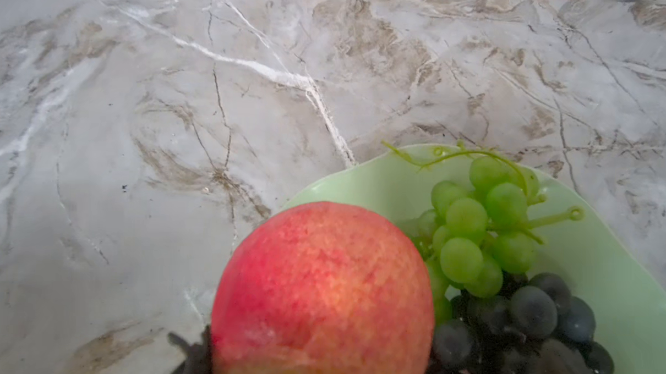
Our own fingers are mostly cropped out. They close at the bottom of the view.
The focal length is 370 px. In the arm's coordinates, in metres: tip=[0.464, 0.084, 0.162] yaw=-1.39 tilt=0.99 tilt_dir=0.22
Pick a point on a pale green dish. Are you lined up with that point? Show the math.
Pale green dish: pixel (632, 280)
Where the gripper would land, going straight down: (382, 362)
Gap right in the image ≈ 0.116 m
Gap up in the image ≈ 0.037 m
Image right, in the arm's axes = (cos(yaw), sin(yaw)) = (cos(-1.39), sin(-1.39)) = (0.180, -0.984)
Image up, in the arm's axes = (-sin(yaw), cos(yaw)) = (0.984, 0.180)
Move = gap right * image right + gap up * image up = 0.116 * (0.180, -0.984) + 0.037 * (0.984, 0.180) = (0.057, -0.107) m
Goal = tip + move = (0.464, 0.084) + (0.057, -0.107) = (0.521, -0.023) m
Length of the move = sqrt(0.057^2 + (-0.107)^2) = 0.121 m
Lined up (within 0.02 m)? 0.121 >= 0.02, so no
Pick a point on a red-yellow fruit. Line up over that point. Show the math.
Red-yellow fruit: pixel (322, 333)
Where the gripper would land, going straight down: (382, 362)
Gap right in the image ≈ -0.012 m
Gap up in the image ≈ 0.005 m
Image right, in the arm's axes = (cos(yaw), sin(yaw)) = (cos(-1.39), sin(-1.39)) = (0.180, -0.984)
Image up, in the arm's axes = (-sin(yaw), cos(yaw)) = (0.984, 0.180)
Move = gap right * image right + gap up * image up = -0.012 * (0.180, -0.984) + 0.005 * (0.984, 0.180) = (0.003, 0.013) m
Goal = tip + move = (0.464, 0.084) + (0.003, 0.013) = (0.467, 0.097) m
Length of the move = sqrt(0.003^2 + 0.013^2) = 0.013 m
Lined up before the move (within 0.02 m)? 0.013 < 0.02, so yes
